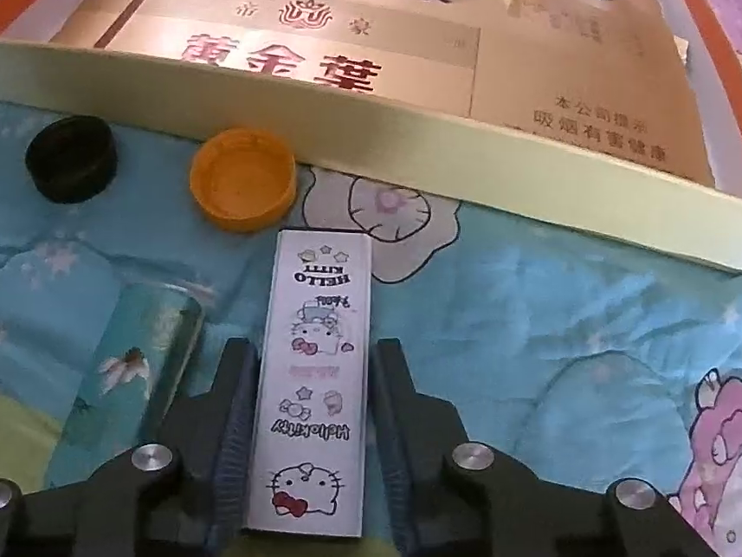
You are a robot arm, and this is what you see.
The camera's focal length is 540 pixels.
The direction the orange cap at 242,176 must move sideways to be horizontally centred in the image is right.
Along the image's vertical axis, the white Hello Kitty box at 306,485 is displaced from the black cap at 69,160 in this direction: down.
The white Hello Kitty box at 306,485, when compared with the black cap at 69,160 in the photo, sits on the right.
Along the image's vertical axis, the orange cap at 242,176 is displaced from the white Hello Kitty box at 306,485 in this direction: up.
